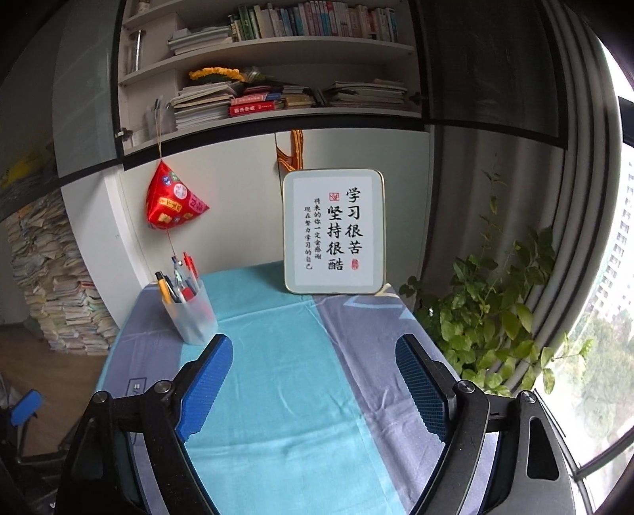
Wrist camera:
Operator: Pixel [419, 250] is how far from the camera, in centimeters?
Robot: 93.8 cm
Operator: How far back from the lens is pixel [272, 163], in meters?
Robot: 0.663 m
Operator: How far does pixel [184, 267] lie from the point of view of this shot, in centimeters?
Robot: 36.8 cm
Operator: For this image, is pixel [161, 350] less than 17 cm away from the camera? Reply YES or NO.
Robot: NO
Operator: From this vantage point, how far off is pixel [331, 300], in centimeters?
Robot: 45.7 cm
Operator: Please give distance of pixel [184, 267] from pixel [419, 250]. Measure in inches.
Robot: 34.1 in
